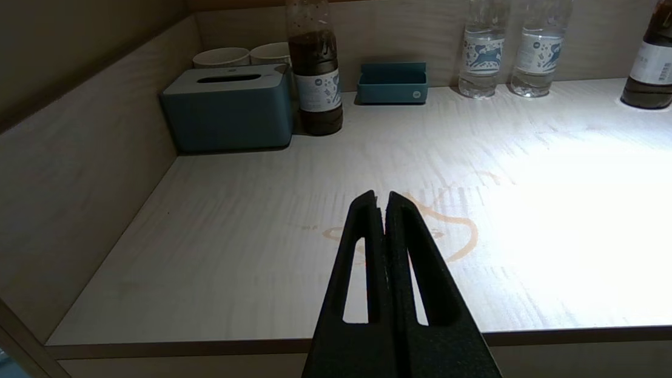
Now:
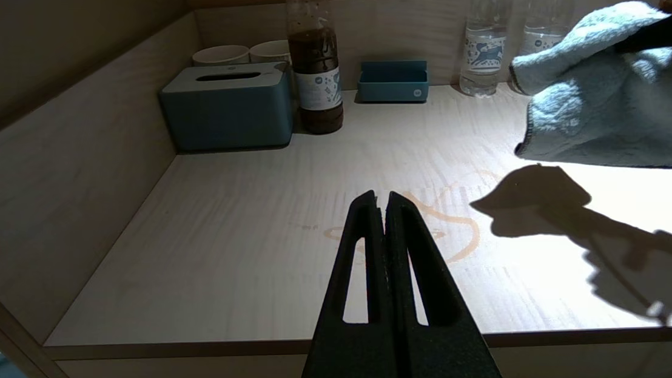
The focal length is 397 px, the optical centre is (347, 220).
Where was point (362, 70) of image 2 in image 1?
[362, 71]
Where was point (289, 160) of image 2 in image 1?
[289, 161]
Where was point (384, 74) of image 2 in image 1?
[384, 76]
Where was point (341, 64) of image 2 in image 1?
[341, 65]
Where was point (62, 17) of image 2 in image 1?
[64, 20]
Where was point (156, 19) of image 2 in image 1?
[157, 22]
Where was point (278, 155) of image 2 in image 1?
[278, 156]
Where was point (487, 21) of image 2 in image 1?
[486, 23]
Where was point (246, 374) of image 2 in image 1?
[246, 373]
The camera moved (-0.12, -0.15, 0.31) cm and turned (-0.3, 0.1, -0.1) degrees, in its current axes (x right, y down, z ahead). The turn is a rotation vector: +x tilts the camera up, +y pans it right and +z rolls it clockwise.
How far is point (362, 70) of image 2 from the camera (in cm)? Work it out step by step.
Match in image 1: (362, 71)
Lens distortion: small
Corrected for the turn = (362, 71) rotated by (0.3, -0.1, 0.1) degrees = (362, 69)
Parallax in y = 69 - 70 = -1 px, too small to triangulate
Estimated depth ≈ 68.3 cm
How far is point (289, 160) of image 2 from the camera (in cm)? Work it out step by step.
Match in image 1: (289, 161)
Lens distortion: small
Corrected for the turn = (289, 161) rotated by (0.3, -0.1, 0.1) degrees = (288, 159)
Parallax in x = 288 - 289 = -1 px, too small to triangulate
Estimated depth ≈ 53.2 cm
